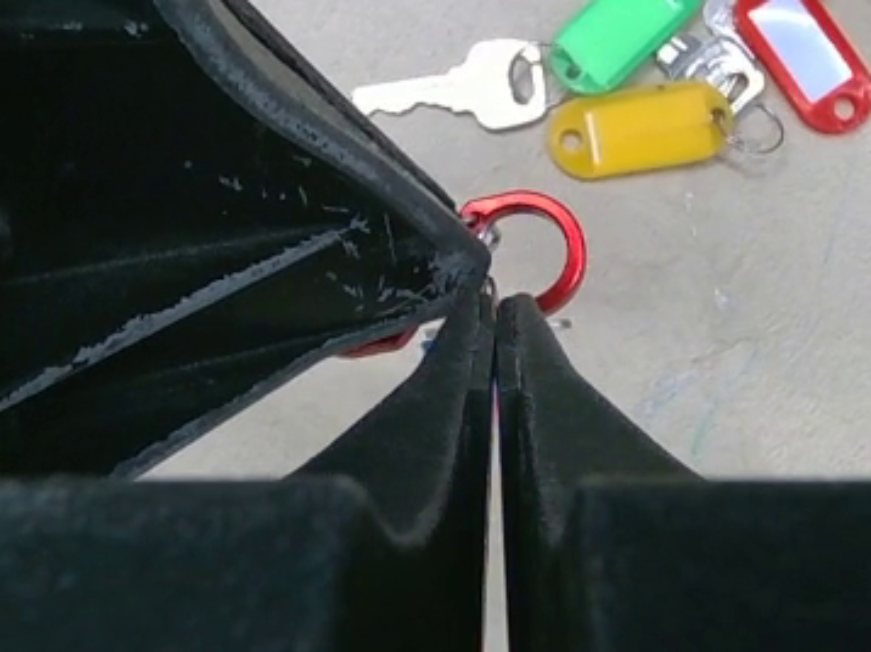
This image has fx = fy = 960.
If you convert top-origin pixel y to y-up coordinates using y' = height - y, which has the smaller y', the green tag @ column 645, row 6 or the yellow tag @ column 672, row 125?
the yellow tag
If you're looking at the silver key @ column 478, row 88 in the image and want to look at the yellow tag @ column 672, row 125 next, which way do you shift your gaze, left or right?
right
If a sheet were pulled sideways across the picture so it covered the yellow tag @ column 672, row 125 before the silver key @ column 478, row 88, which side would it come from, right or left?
right
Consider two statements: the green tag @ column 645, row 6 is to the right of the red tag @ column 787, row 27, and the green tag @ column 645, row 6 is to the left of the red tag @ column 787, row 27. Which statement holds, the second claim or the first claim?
the second claim
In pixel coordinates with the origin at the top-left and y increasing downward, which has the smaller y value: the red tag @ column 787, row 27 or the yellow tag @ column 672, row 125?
the red tag
